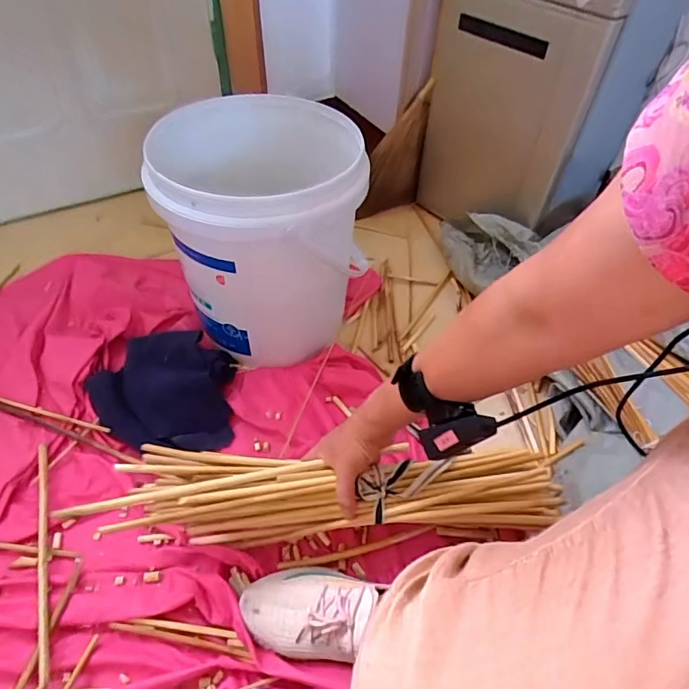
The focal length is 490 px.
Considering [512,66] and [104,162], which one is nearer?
[512,66]

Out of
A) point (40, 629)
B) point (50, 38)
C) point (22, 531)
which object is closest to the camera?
point (40, 629)

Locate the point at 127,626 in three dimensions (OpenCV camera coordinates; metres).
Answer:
(-0.239, 0.310, 0.542)

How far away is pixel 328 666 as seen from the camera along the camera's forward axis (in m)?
0.506

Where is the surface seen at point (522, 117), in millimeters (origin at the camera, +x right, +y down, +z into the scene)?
(302, -385, 834)

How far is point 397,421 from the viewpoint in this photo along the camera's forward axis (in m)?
0.509

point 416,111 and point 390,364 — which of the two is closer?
point 390,364

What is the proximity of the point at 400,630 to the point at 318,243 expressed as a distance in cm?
49.0

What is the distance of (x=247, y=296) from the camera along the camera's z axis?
2.203 feet

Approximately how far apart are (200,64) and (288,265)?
62.3 centimetres

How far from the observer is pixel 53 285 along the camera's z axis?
872 mm

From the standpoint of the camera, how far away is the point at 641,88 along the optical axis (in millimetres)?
836

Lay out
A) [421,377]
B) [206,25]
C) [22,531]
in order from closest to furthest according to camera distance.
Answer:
[421,377] → [22,531] → [206,25]

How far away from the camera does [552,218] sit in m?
0.929

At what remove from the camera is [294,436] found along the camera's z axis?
697mm

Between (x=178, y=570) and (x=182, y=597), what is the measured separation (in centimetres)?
3.8

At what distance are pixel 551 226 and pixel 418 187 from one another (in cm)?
28.5

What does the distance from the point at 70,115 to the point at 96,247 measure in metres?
0.250

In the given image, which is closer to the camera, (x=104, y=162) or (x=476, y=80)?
(x=476, y=80)

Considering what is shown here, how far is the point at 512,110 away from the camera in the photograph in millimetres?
835

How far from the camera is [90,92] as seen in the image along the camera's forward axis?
0.924 metres

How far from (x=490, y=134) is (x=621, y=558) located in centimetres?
86.8

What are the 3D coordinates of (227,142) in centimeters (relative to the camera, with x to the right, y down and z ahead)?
(-17.8, -30.8, 74.8)
